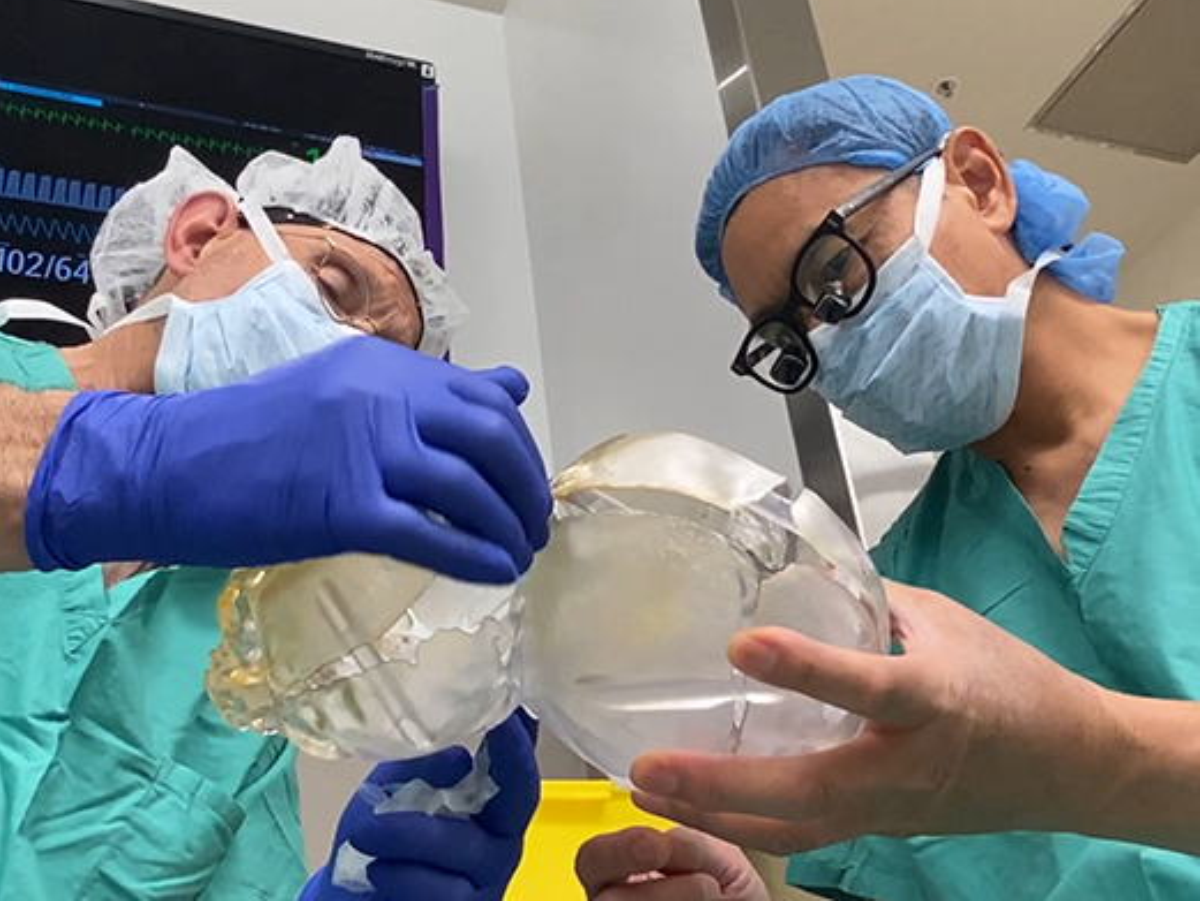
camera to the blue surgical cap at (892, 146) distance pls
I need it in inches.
About 40.0 inches
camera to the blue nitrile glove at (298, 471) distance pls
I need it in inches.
About 27.2 inches
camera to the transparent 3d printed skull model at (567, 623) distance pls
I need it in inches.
About 28.1 inches
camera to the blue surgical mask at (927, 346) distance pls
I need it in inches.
About 38.4 inches
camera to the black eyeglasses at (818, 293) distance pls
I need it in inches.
About 39.6 inches
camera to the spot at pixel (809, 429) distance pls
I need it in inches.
About 43.1 inches
